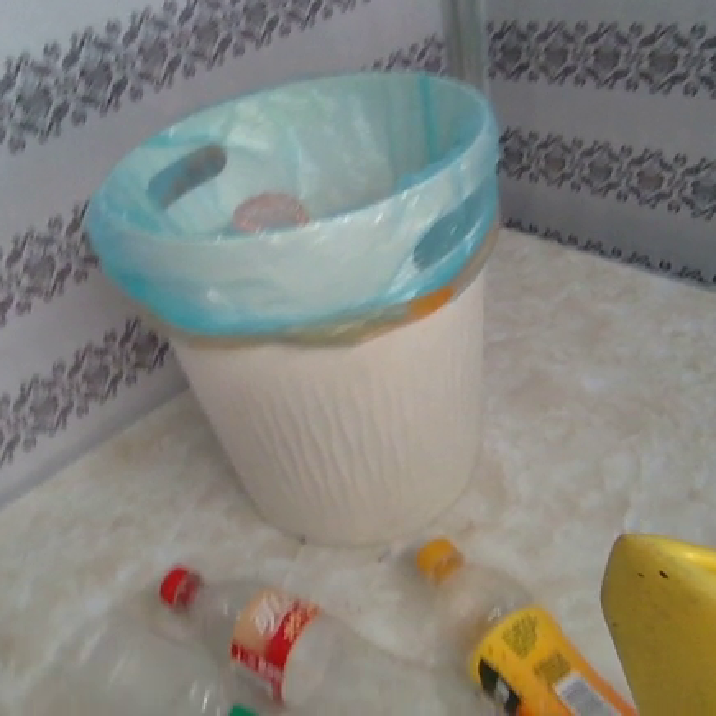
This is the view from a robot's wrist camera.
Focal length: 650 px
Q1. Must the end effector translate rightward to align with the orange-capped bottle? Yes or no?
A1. Yes.

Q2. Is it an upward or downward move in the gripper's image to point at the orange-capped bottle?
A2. Down.

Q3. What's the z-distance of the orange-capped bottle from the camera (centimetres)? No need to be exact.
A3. About 37 centimeters.

